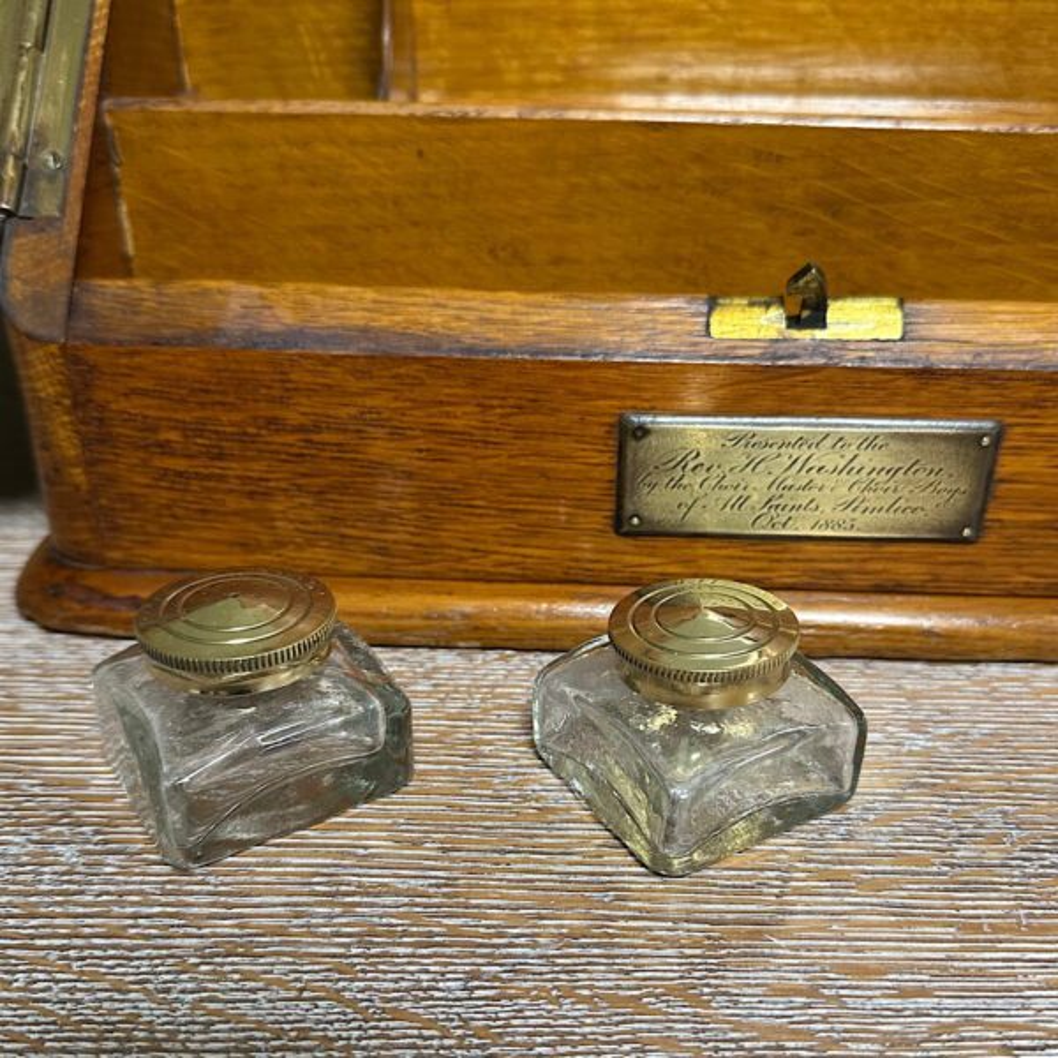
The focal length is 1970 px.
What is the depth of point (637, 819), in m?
0.344
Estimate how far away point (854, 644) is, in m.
0.397
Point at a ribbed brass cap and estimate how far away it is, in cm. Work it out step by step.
Location: (237, 630)
Edges: (136, 637), (334, 621)
Size in pixels = √((334 − 136)² + (637 − 621)²) = 199 px
Actual size ≈ 3.4 cm
Depth = focal length × actual size ÷ size in pixels = 1970 × 3.4 ÷ 199 = 33.7 cm
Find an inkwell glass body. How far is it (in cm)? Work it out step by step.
Location: (699, 725)
Edges: (533, 697), (861, 750)
Size in pixels = √((861 − 533)² + (750 − 697)²) = 332 px
Actual size ≈ 5.8 cm
Depth = focal length × actual size ÷ size in pixels = 1970 × 5.8 ÷ 332 = 34.4 cm
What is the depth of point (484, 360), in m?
0.374
